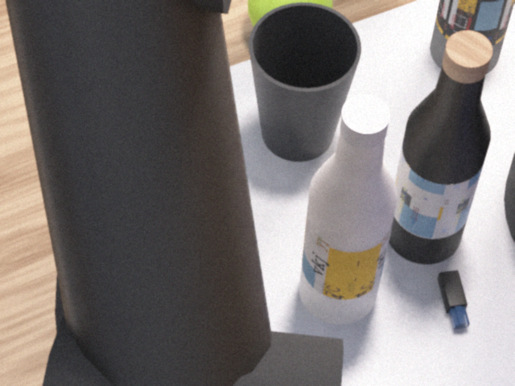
Prompt: What's the range from the camera to point (264,73)? Answer in centimetres. Reply in plain English.
Response: It's roughly 101.8cm from the lens.

Prompt: Please verify whether the lens is less than 200cm from the plug seen at (454,298). (Y/N)
Response: Y

Prompt: In terms of distance to the camera, which is greater: point (475,111) or the cup seen at (302,62)? Reply in plain English.
Response: Looks like the cup seen at (302,62).

